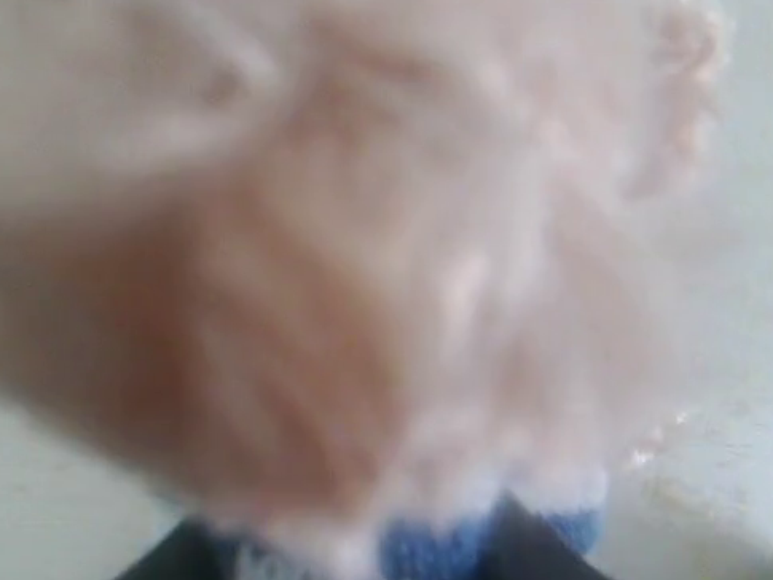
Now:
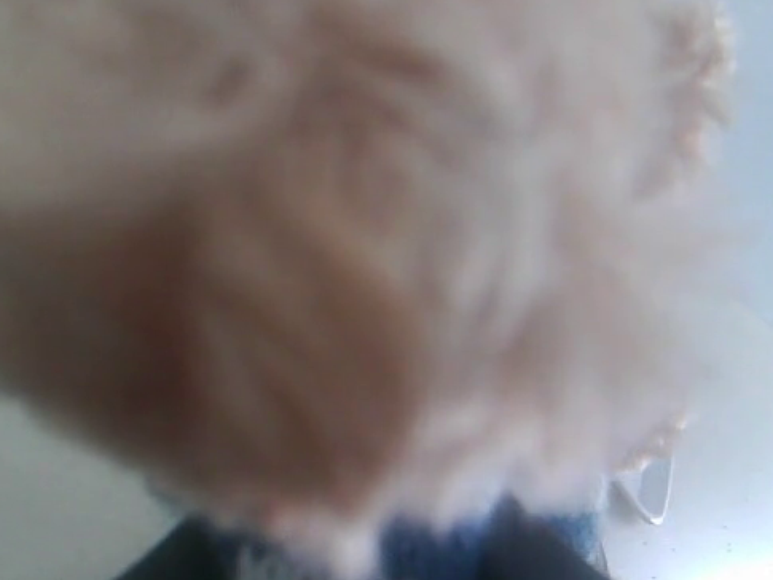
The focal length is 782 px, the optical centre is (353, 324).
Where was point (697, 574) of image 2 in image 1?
out of view
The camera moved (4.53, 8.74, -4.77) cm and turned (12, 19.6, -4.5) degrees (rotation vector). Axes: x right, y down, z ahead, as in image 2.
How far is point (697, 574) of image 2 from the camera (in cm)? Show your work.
Same point in image 1: out of view, so can't triangulate
Depth by eye ≈ 58.2 cm
